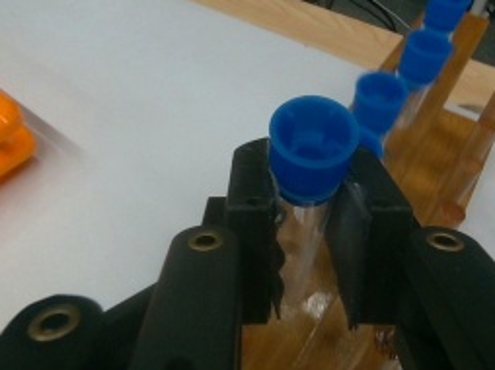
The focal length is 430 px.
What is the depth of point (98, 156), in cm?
28.2
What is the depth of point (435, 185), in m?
0.246
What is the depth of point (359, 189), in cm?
7.9
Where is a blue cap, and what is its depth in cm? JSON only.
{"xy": [449, 0], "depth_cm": 17.3}
